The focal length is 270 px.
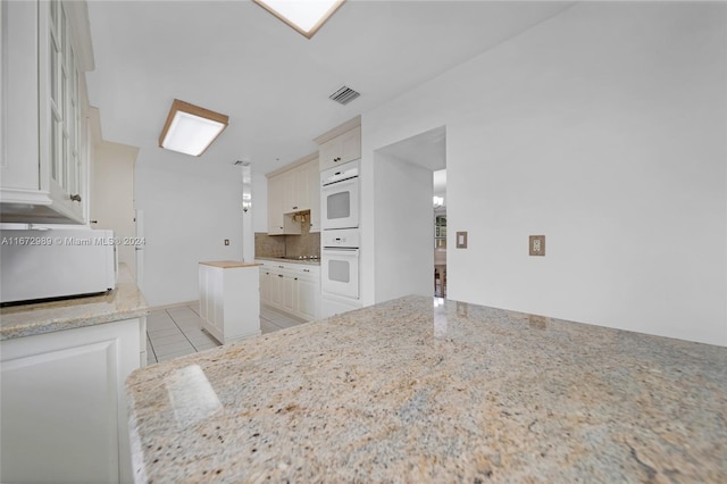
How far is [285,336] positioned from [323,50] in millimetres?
1883

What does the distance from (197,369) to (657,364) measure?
89 centimetres

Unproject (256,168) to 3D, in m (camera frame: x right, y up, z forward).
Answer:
(-1.81, 1.23, 4.62)

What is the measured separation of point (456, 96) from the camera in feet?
6.65

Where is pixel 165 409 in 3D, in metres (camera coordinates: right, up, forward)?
(-0.29, -0.24, 0.40)

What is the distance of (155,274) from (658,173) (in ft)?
18.4

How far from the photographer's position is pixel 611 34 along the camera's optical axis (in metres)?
1.41

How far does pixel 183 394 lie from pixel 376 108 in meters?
2.68

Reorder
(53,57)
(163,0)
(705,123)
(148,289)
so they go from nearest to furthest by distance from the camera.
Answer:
(53,57), (705,123), (163,0), (148,289)

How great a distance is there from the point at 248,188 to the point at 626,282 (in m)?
5.44

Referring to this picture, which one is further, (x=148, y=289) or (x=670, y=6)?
(x=148, y=289)

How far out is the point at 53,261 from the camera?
117 centimetres

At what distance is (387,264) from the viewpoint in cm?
275

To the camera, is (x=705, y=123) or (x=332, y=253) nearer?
(x=705, y=123)

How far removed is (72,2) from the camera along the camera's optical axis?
1.30 m

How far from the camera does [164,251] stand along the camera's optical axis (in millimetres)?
4395

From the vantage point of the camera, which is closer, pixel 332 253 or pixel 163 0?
pixel 163 0

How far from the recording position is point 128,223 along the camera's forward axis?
11.9ft

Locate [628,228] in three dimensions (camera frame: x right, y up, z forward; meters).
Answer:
(1.32, 0.07, 1.37)

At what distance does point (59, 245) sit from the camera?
1.17 m

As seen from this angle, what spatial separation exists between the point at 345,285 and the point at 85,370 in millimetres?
2108

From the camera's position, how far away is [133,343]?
1110mm

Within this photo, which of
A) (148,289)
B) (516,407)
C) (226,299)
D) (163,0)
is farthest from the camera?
(148,289)
